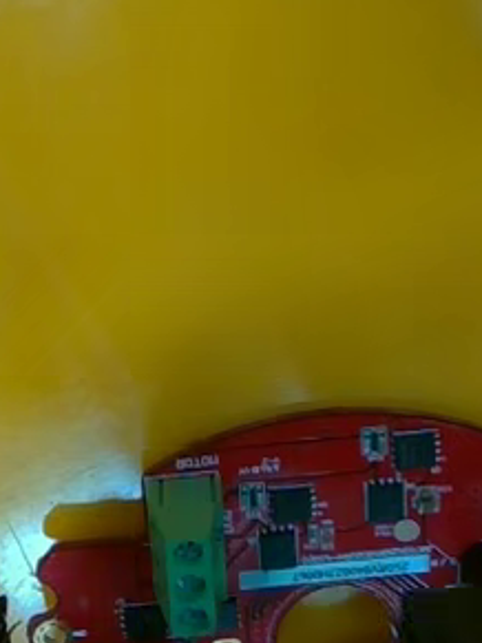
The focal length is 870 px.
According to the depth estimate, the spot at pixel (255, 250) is 11.1 cm from the camera.
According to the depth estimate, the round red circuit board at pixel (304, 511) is 12.8 cm from the camera.
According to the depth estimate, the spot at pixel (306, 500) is 12.8 cm from the camera.
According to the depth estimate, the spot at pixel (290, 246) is 11.1 cm from the camera.
